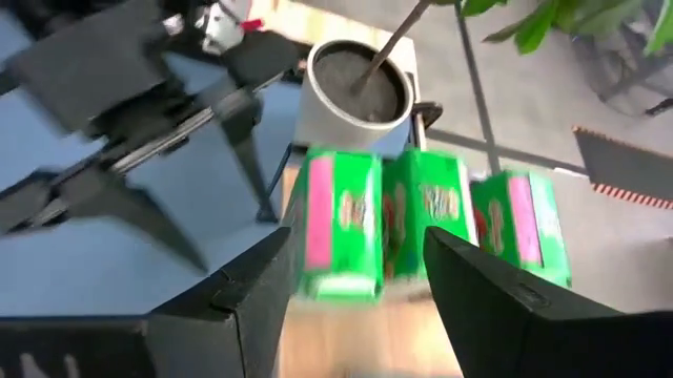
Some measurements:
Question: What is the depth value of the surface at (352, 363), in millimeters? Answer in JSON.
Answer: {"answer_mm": 257}

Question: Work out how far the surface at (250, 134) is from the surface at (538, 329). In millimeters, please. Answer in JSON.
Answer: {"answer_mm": 181}

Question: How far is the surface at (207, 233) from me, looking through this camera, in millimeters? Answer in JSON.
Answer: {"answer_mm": 400}

